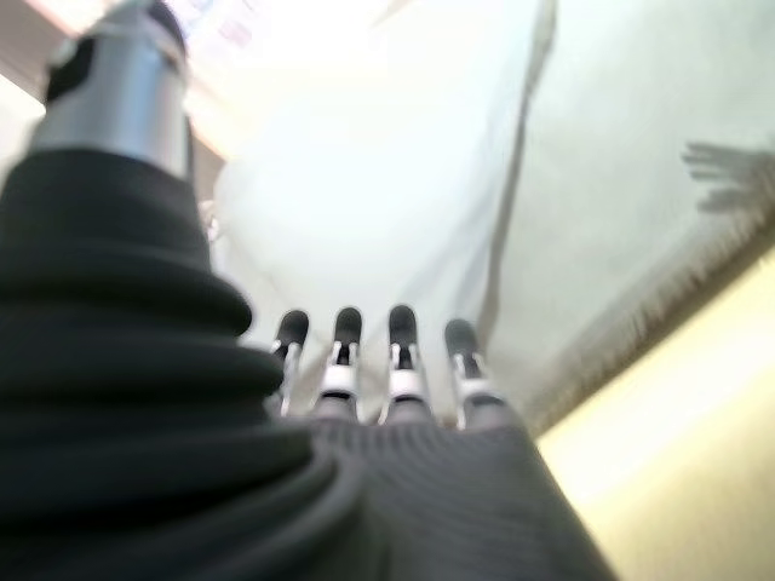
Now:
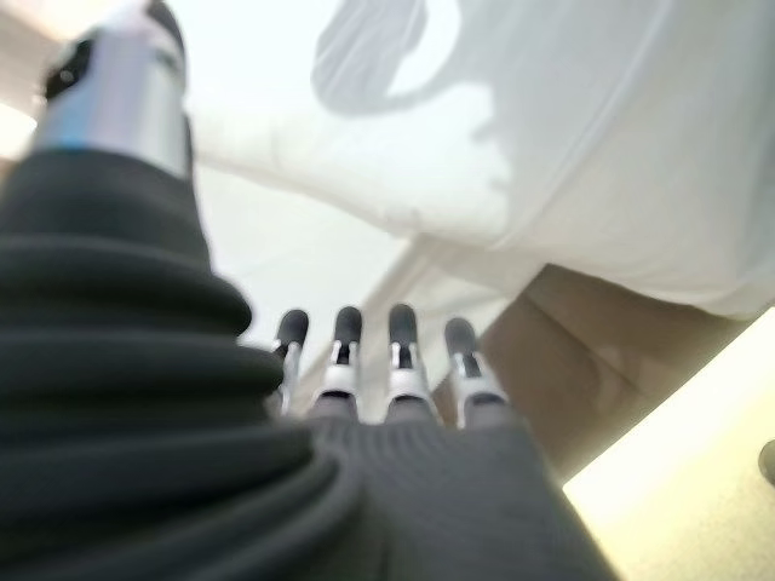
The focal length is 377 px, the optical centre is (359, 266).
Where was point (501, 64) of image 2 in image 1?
[381, 262]
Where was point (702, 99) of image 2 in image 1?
[468, 303]
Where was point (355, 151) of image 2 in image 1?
[311, 287]
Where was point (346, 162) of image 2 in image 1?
[306, 292]
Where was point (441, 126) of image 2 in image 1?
[350, 286]
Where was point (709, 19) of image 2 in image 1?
[475, 263]
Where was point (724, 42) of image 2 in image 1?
[483, 275]
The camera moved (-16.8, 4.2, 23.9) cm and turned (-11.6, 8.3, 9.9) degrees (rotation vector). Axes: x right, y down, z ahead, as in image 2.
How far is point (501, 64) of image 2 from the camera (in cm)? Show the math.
Same point in image 1: (381, 262)
Lens distortion: small
With the camera's turn undone = (381, 262) rotated by (11.6, -8.3, -9.9) degrees = (318, 186)
Disparity in x = 318 − 501 = -183 px
Pixels from centre = 318 − 359 = -41 px
Depth = (focal length × move right − pixels from centre × move ahead) / disparity = (377 × (-16.8) − (-41) × 23.9) / (-183) = (-6333.6 − (-979.9)) / (-183) = -5353.7 / (-183) = 29.3 cm
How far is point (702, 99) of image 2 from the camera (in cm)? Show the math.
Same point in image 1: (468, 303)
Lens distortion: too large to triangulate
Depth by eye ≈ 26.6 cm
